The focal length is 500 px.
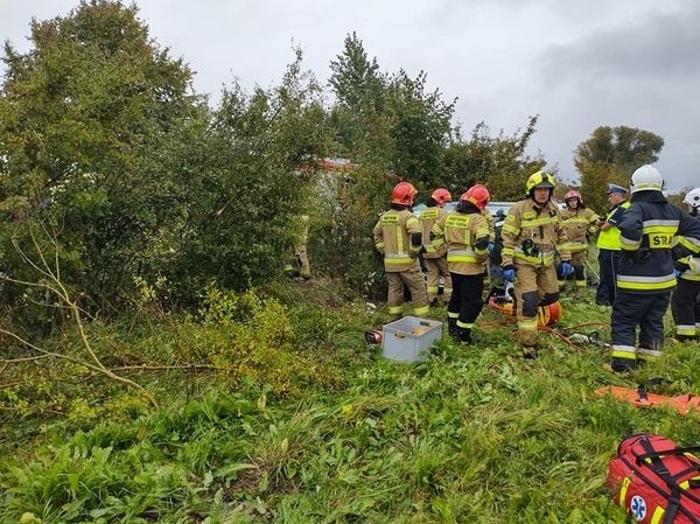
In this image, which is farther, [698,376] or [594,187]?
[594,187]

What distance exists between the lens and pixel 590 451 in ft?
10.8

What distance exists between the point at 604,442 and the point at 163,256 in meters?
4.99

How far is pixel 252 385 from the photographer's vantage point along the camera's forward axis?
164 inches

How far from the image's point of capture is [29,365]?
4141mm

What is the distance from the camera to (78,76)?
5203mm

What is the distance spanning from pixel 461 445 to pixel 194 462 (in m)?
1.75

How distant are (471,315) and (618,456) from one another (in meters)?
2.88

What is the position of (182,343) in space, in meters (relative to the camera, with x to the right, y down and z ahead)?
(-1.54, 0.75, 4.55)

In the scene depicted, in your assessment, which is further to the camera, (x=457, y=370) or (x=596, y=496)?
(x=457, y=370)

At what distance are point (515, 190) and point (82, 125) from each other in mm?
9718

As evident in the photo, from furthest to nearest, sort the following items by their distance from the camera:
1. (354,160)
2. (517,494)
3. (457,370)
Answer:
(354,160) > (457,370) > (517,494)

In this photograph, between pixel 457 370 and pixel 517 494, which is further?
pixel 457 370

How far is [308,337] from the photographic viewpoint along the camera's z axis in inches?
227

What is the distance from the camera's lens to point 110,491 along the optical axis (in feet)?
9.69

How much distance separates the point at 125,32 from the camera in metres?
21.1

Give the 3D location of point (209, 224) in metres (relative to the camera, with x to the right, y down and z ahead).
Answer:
(-1.82, -0.48, 6.41)

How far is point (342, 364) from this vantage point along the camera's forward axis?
16.8 feet

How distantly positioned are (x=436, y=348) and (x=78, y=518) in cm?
352

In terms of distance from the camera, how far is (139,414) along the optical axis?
3.83 m

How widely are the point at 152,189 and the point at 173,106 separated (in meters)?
6.59

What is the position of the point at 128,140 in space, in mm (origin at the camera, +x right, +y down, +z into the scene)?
(-2595, -1424, 5820)

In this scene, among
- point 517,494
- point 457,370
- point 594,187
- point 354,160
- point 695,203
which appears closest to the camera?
point 517,494
